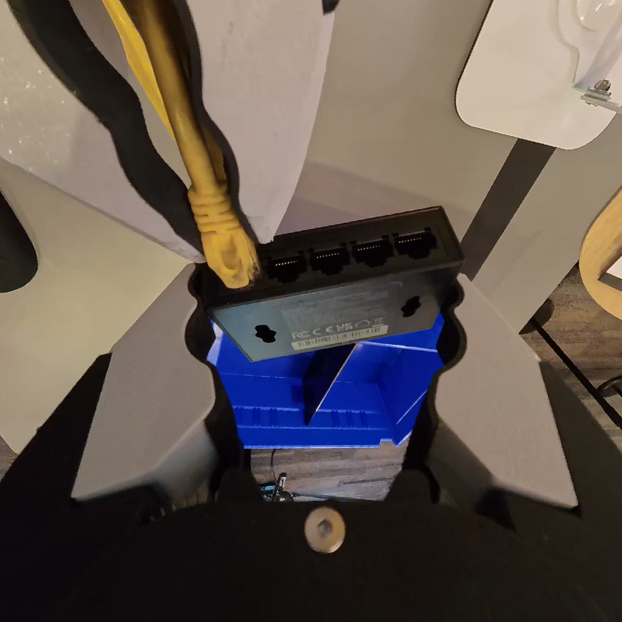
### Find out if the switch seen at (338, 307) is farther than 87 millimetres from the camera
Yes or no?
yes

### Find the depth of the yellow plug seen at (228, 255). (in mm) A rough figure will do.
around 94 millimetres

### Is pixel (551, 93) or pixel (500, 19) the nearer one?
pixel (500, 19)

### What depth does the camera see pixel (323, 247) at in mm? A rough figure will do.
around 111 millimetres

### Pixel (525, 434) vs pixel (403, 22): is the first one nearer the camera? Yes or no?
yes

